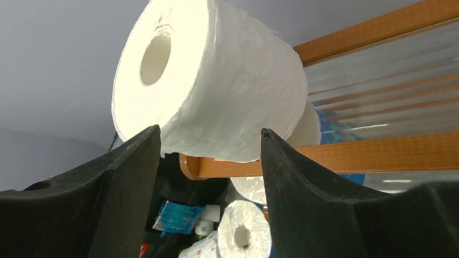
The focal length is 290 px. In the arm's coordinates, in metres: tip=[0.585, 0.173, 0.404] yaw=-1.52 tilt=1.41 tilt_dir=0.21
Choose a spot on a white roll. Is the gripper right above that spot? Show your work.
White roll: pixel (209, 80)
Spot straight below the gripper: (208, 132)
Error right in the picture ≈ 0.005 m
Error up in the picture ≈ 0.027 m
Picture right, in the arm's axes = (cos(yaw), sin(yaw)) = (cos(-1.52), sin(-1.52)) = (0.051, -0.999)
Picture up, in the arm's axes = (-sin(yaw), cos(yaw)) = (0.999, 0.051)
Move = error right × picture right + error up × picture up = 0.005 × (0.051, -0.999) + 0.027 × (0.999, 0.051) = (0.027, -0.004) m
Goal = tip + move = (0.585, 0.173) + (0.027, -0.004) = (0.612, 0.169) m
Distance to move = √(0.027² + (-0.004)²) = 0.027 m
Lined up (within 0.02 m)? 0.027 ≥ 0.02, so no
